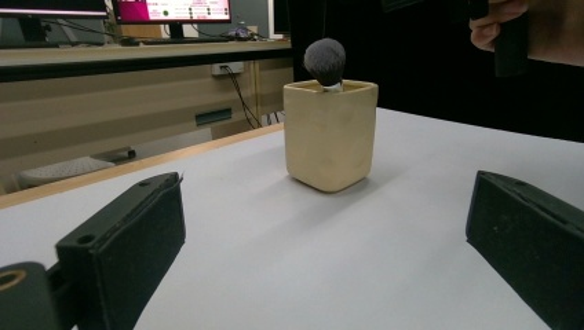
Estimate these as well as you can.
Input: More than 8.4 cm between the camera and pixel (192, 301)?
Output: Yep.
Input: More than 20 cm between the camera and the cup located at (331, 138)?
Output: Yep.
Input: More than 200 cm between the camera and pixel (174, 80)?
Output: Nope.
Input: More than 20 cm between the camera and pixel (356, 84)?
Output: Yep.
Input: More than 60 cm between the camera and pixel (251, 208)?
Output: Nope.
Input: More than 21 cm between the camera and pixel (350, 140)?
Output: Yep.
